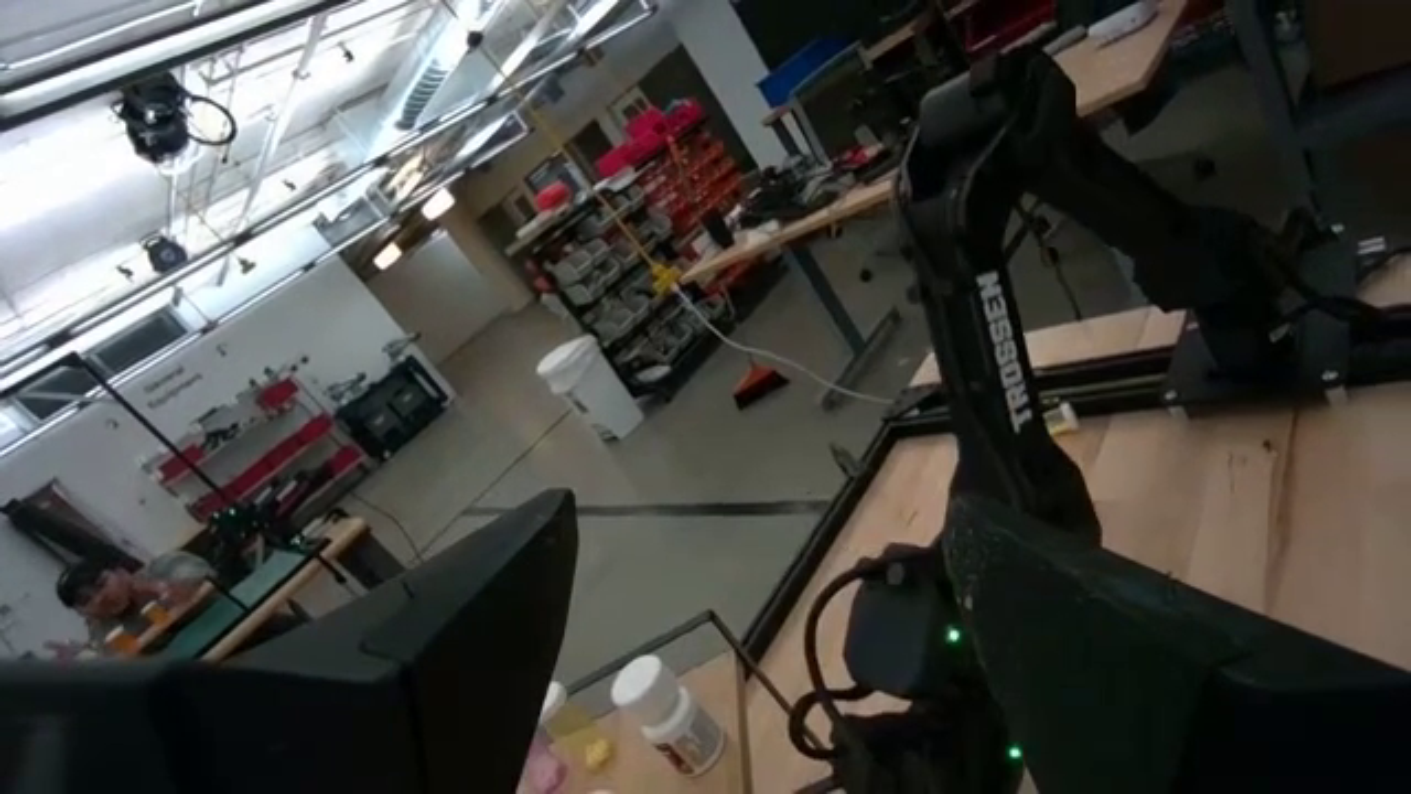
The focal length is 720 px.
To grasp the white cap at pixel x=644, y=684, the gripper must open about 4 centimeters.
